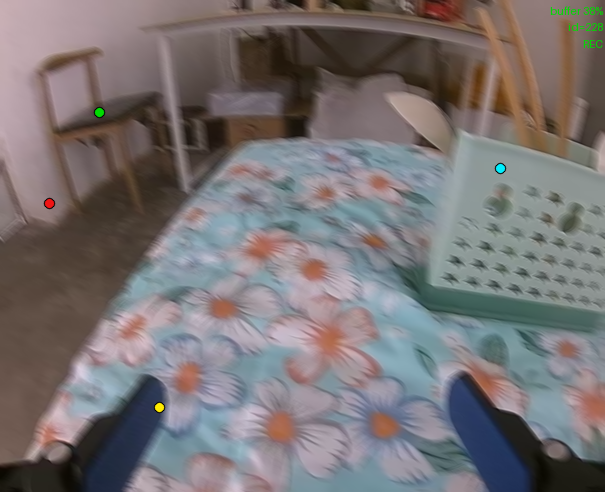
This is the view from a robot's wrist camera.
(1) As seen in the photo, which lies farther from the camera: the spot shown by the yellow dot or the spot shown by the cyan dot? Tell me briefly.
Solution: The spot shown by the cyan dot is deeper.
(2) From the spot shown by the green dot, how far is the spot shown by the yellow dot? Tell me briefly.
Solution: Roughly 1540 mm.
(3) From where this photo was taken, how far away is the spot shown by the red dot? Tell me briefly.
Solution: Roughly 1264 mm.
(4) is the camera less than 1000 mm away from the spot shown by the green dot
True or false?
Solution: False
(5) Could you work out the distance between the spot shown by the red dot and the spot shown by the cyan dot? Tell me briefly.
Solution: Looks like 1650 mm.
